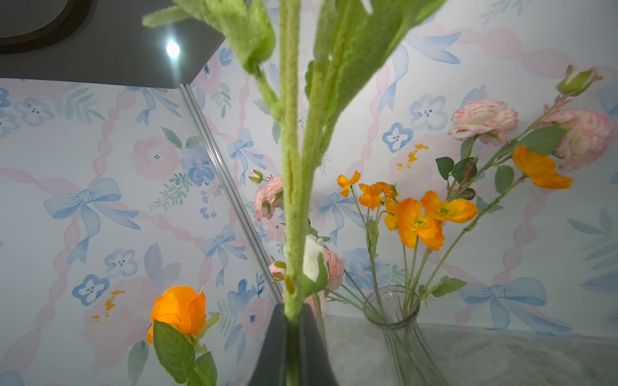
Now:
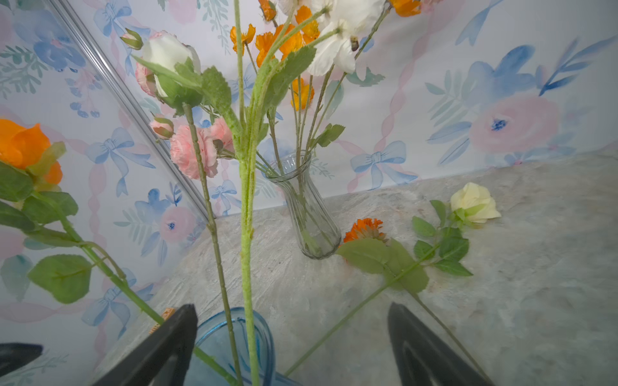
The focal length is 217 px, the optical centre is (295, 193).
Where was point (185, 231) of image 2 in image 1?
[263, 324]
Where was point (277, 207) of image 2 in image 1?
[362, 322]
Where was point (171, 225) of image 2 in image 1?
[252, 317]
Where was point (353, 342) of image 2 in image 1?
out of view
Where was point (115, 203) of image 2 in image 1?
[213, 294]
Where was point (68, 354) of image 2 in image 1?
out of view
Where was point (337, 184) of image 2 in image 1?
[439, 310]
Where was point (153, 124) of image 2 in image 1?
[273, 269]
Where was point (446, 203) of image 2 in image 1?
out of view
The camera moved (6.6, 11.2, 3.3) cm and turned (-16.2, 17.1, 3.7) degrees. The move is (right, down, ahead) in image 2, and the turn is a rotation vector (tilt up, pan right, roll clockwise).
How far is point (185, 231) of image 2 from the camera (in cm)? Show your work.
Match in image 1: (263, 324)
Lens distortion: small, but non-square pixels can throw off triangulation
Depth by eye ≈ 84.7 cm
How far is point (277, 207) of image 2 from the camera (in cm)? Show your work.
Match in image 1: (362, 322)
Lens distortion: small, but non-square pixels can throw off triangulation
Depth by eye ≈ 76.0 cm
